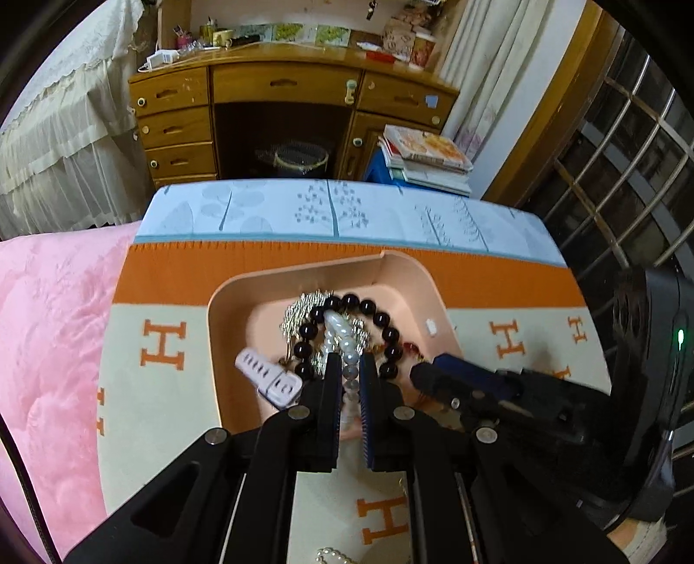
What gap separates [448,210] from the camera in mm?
353

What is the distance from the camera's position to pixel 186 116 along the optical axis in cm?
66.4

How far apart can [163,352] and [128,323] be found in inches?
2.10

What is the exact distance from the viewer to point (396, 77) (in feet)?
2.117

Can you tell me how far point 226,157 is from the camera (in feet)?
3.039

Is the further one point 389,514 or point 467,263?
point 467,263

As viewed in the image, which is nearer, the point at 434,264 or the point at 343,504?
the point at 343,504

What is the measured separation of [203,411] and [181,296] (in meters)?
0.107

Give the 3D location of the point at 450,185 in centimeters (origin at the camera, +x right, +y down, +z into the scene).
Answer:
(30.9, -32.1, 69.2)

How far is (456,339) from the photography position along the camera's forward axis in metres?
0.190

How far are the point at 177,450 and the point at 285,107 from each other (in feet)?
3.589

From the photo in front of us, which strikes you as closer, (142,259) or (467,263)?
(142,259)

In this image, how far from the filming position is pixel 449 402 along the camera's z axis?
130mm

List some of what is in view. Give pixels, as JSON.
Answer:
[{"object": "black bead bracelet", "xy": [381, 321]}]

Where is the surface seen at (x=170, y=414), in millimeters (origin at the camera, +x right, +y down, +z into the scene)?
(-140, 96, 164)

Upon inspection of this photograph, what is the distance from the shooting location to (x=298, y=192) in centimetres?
31.3

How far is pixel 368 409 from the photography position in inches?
3.32

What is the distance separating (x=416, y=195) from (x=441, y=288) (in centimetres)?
15.9
